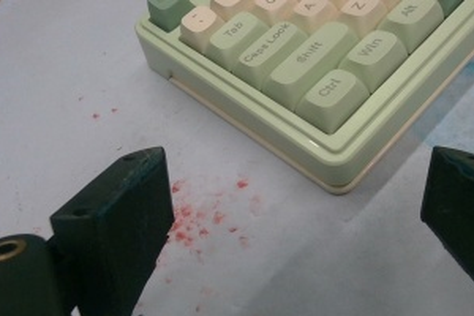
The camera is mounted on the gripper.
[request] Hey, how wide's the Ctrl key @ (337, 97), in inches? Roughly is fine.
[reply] 1
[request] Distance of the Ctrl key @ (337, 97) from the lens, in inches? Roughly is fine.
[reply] 5
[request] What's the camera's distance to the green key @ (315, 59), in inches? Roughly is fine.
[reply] 5
